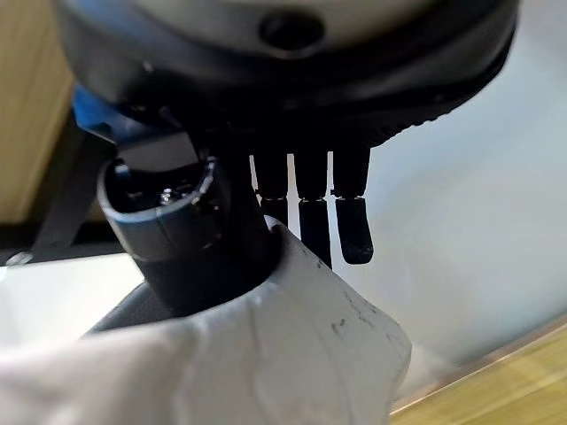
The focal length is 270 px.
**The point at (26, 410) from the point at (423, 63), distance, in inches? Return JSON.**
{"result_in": 3.2}

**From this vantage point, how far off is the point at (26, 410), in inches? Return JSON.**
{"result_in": 1.4}

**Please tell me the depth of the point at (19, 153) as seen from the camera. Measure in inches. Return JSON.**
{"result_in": 5.6}

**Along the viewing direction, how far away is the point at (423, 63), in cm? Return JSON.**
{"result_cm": 4.7}

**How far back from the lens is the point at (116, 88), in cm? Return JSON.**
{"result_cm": 4.8}

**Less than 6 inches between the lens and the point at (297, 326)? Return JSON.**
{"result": true}

